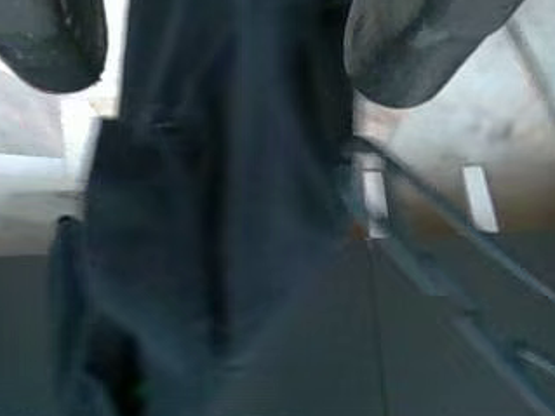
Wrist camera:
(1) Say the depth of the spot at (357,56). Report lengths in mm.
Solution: Somewhere near 97 mm.
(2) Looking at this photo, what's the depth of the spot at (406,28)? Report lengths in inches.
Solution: Around 3.0 in.
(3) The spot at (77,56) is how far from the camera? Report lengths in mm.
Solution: 84 mm from the camera.
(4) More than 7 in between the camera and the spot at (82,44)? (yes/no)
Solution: no
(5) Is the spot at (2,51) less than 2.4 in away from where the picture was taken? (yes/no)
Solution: no
